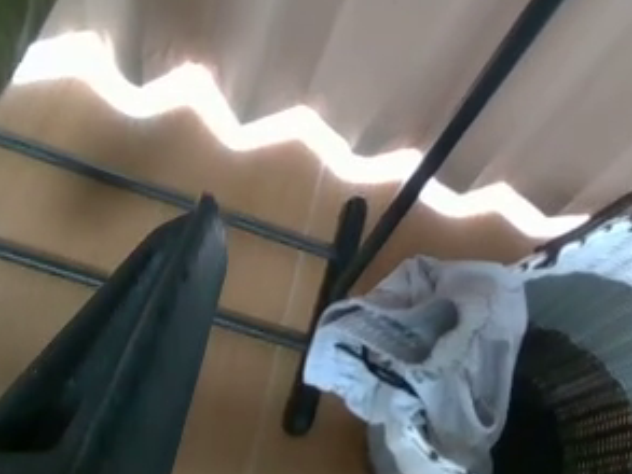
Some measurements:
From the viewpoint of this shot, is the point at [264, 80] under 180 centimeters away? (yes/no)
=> yes
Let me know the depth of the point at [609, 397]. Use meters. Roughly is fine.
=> 0.96
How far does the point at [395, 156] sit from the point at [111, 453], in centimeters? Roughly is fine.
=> 106
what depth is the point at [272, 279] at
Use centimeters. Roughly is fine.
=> 104
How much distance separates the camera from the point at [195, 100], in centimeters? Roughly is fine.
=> 110
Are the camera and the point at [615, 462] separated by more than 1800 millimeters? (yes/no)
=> no
